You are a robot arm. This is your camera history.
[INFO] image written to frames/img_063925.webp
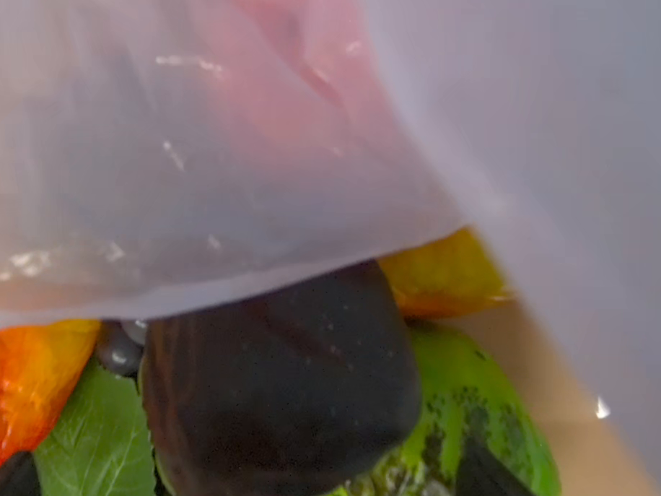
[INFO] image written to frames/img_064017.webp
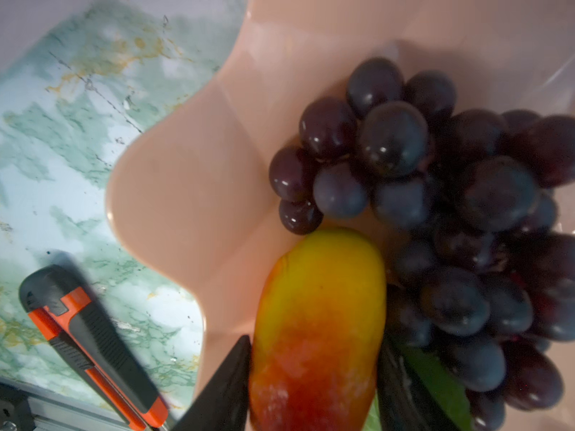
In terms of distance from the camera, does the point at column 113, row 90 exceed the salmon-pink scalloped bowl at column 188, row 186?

yes

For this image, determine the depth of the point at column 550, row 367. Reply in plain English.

The camera is 2.9 inches from the point at column 550, row 367.

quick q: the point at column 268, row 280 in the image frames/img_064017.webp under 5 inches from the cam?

yes

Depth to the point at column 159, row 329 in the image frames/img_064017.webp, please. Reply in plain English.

That's 7.4 inches.

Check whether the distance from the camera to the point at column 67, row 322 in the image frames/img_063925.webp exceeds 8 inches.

no

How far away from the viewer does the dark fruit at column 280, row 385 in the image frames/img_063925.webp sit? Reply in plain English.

About 3.4 inches from the camera.

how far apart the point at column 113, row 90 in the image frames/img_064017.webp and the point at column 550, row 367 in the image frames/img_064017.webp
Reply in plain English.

The distance is about 8.6 inches.

